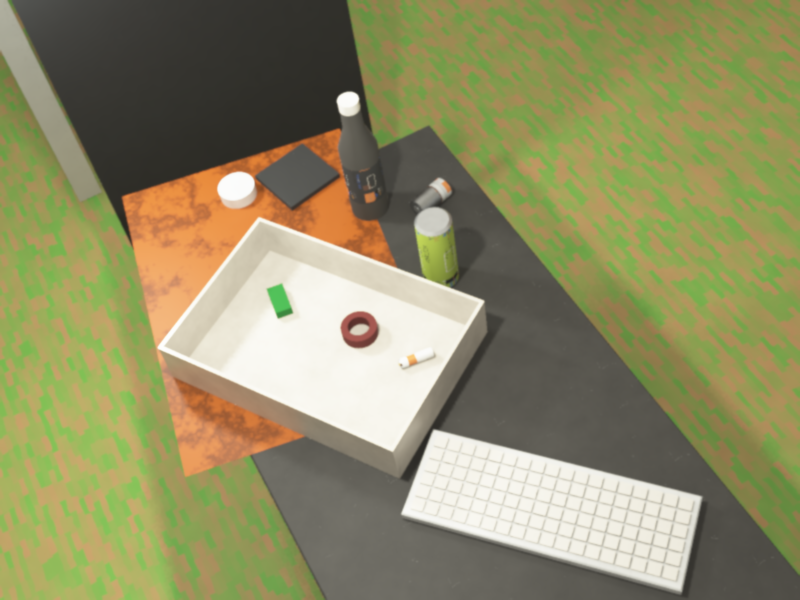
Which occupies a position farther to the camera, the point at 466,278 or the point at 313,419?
the point at 466,278

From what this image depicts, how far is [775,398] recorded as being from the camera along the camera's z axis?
2.241 meters

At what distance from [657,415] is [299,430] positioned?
1.588 feet

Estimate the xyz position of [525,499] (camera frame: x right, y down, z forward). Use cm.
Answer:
(16.0, 25.4, 143.0)

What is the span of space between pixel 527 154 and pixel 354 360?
124.8 cm

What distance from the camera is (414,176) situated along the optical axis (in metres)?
1.806

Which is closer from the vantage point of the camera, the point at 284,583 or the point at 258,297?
the point at 258,297

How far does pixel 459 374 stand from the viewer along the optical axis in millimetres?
1563

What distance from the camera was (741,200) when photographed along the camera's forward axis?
2550 mm

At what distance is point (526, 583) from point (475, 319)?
0.364 meters

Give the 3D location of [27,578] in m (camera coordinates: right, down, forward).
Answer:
(-0.731, 0.547, 2.201)

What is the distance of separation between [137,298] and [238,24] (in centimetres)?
87.1

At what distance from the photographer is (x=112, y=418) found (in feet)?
7.874

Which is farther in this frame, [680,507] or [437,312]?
[437,312]

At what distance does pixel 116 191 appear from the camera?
206.2 cm

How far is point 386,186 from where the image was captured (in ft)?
5.906

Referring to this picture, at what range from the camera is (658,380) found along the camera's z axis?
2.297 metres
